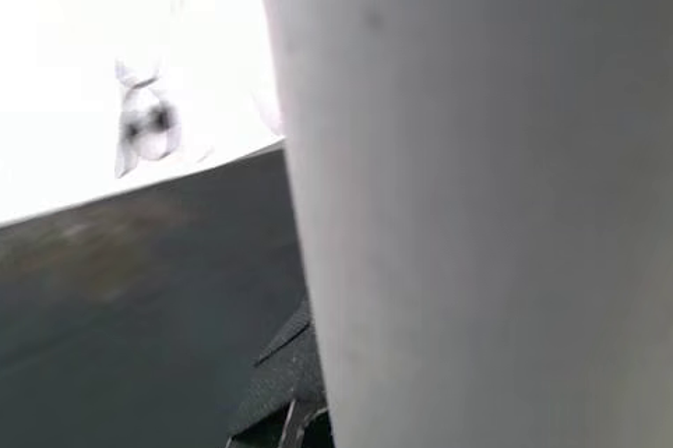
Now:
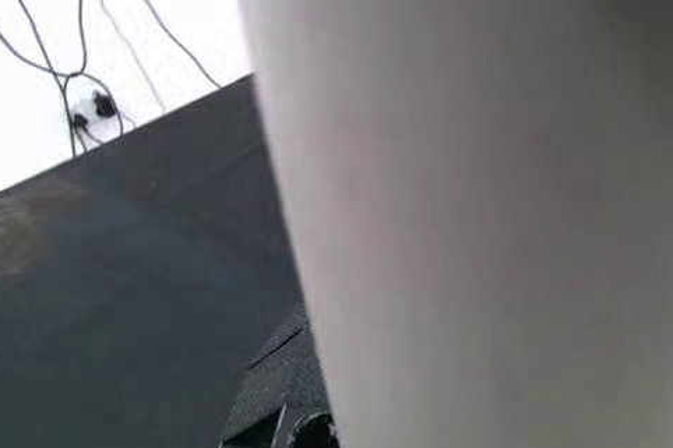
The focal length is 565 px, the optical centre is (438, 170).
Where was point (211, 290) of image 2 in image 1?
hidden
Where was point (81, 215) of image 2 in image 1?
[201, 255]
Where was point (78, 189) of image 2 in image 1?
[196, 223]
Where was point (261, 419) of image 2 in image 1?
on the gripper
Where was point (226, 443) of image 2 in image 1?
on the gripper
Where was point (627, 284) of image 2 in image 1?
out of view
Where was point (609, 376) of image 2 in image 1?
out of view
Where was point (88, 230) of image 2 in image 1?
[210, 276]
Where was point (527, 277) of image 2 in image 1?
out of view
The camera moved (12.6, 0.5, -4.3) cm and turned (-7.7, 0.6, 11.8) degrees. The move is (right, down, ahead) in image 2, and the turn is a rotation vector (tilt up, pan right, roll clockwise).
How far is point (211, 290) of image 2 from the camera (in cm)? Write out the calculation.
Same point in image 1: hidden, so can't triangulate
Estimated depth ≈ 38.5 cm
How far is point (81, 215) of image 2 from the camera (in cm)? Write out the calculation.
Same point in image 1: (201, 255)
Lens distortion: small
With the camera's turn undone = (201, 255) rotated by (7.7, -0.6, -11.8) degrees = (212, 226)
Disparity in x = 212 − 81 = 131 px
Pixels from centre = 212 − 438 = -226 px
Depth = (focal length × move right − pixels from centre × move ahead) / disparity = (565 × 12.6 − (-226) × (-4.3)) / 131 = (7119 − 971.8) / 131 = 6147.2 / 131 = 46.9 cm
